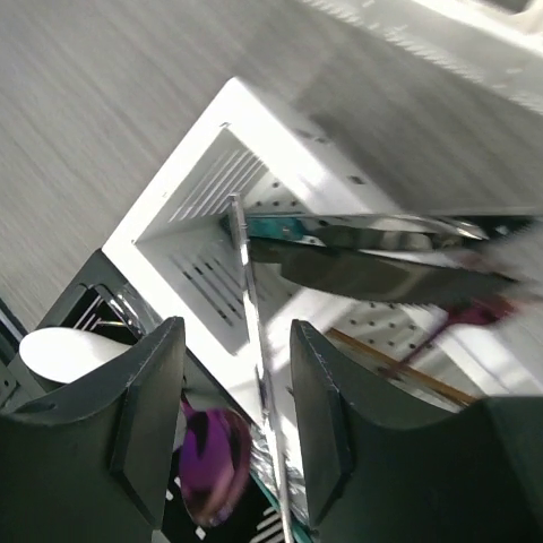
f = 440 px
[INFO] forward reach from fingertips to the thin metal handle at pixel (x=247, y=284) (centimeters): 3.8
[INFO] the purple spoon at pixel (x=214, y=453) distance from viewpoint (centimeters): 17.3
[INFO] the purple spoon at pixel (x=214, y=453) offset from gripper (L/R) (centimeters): left: 0.9
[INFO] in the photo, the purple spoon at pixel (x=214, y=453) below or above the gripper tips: below
